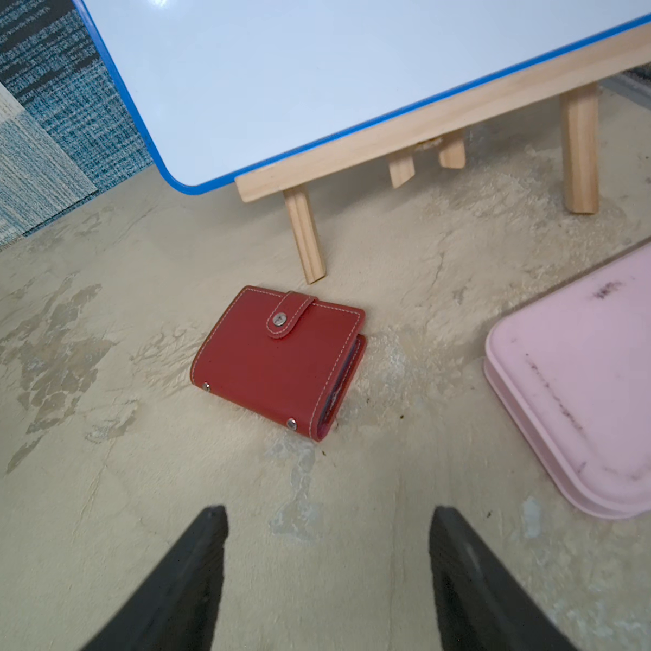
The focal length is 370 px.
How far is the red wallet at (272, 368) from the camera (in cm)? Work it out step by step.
Physical size: about 7.9 cm
Opposite edges: (254, 410), (306, 295)
Size in the image = sqrt((306 - 254)^2 + (410 - 295)^2) = 126 px
Distance = focal length * physical size / size in the image = 370 * 7.9 / 126 = 23.2 cm
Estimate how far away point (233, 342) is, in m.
0.253
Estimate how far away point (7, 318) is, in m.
0.412
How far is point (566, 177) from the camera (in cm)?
22.6
